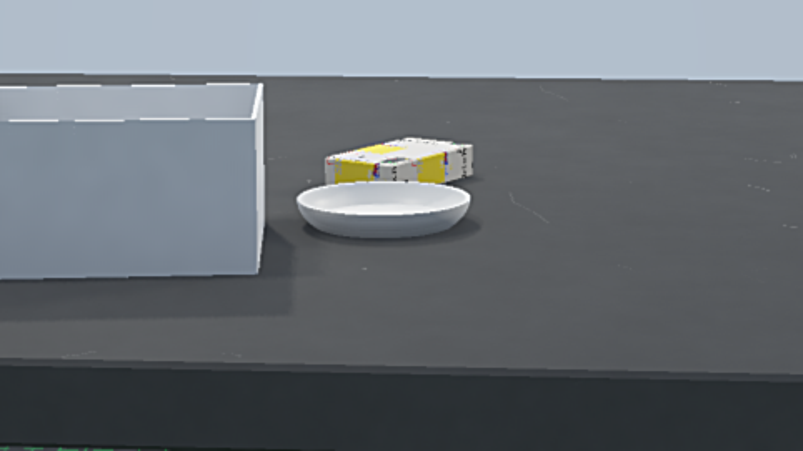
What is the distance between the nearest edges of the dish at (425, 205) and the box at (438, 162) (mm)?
About 17 millimetres
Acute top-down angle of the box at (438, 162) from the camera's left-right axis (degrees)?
About 55 deg
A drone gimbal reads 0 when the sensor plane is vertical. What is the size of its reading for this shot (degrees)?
About 12 deg
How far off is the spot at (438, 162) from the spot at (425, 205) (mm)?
About 62 millimetres
